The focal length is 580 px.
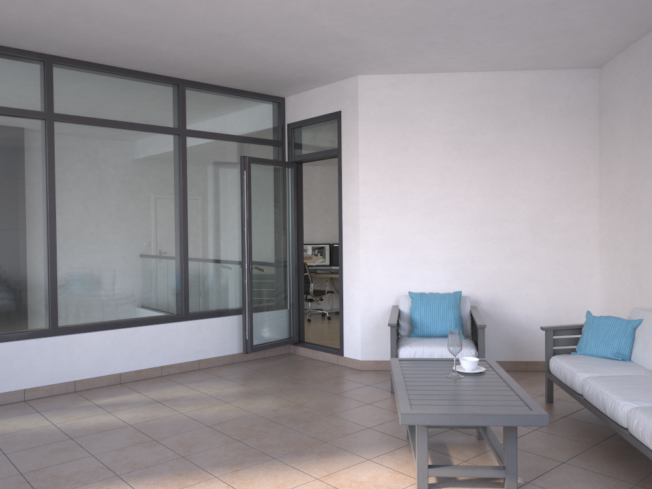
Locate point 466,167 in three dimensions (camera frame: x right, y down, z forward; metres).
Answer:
(1.36, -0.74, 5.59)

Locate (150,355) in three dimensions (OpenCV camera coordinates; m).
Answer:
(-1.67, 1.05, 5.48)

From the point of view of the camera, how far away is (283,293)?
6327mm

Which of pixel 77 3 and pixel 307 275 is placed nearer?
pixel 77 3

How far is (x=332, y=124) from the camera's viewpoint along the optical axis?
5984mm

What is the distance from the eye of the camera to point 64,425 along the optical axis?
4136 mm

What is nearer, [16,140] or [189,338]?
[16,140]

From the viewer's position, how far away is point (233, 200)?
6.14 metres

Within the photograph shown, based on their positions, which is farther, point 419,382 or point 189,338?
point 189,338

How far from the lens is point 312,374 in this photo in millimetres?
5575

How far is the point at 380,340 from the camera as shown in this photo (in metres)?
5.68

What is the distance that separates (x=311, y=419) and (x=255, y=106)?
11.6ft

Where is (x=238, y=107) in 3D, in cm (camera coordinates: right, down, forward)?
(-93, -147, 618)

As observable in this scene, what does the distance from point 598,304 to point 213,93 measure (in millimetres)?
4365

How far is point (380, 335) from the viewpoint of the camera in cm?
568

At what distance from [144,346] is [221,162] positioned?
6.59 ft

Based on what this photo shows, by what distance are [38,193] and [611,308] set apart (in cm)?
515

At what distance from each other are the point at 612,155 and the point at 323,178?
5.96 metres

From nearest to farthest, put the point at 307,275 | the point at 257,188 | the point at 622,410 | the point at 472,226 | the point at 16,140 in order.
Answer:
the point at 622,410, the point at 16,140, the point at 472,226, the point at 257,188, the point at 307,275

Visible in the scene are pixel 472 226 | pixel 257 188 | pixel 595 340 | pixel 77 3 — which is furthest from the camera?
pixel 257 188

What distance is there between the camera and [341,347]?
5.91 meters

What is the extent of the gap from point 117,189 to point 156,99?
0.96 m

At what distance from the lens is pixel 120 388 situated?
16.8ft
